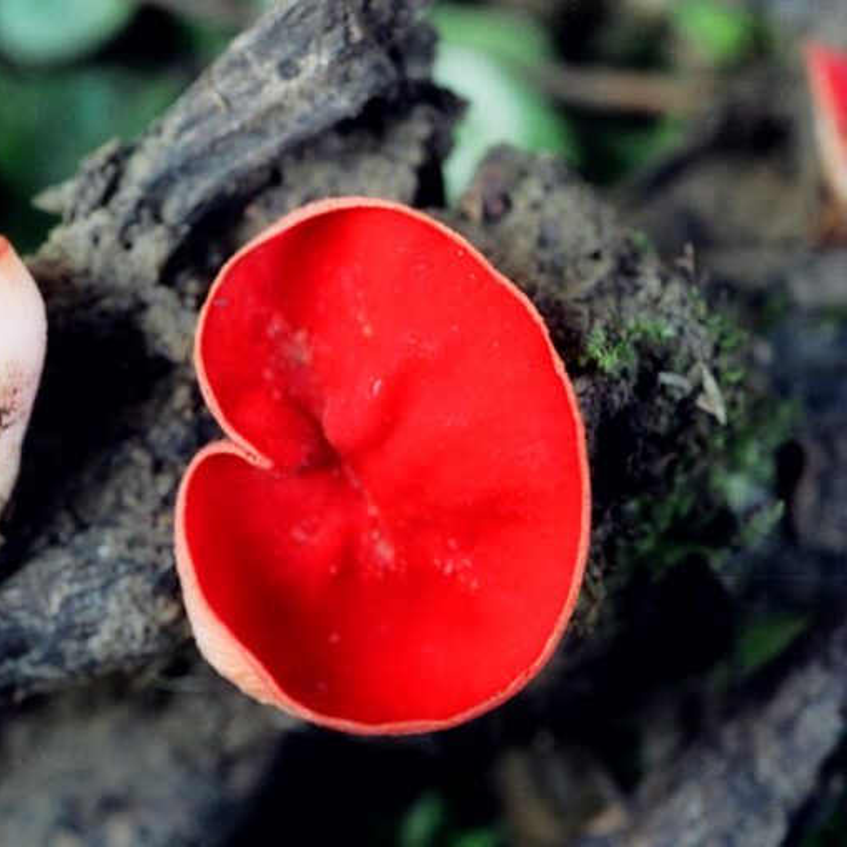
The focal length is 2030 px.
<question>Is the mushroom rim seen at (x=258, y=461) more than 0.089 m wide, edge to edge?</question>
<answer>No</answer>
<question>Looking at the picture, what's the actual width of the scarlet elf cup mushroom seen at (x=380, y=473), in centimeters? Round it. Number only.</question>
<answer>4</answer>
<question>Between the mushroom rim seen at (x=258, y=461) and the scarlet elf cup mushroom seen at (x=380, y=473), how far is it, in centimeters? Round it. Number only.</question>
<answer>1</answer>
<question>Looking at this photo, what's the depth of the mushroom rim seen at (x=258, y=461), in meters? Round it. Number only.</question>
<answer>0.15</answer>
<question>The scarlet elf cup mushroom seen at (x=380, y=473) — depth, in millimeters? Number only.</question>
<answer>160</answer>
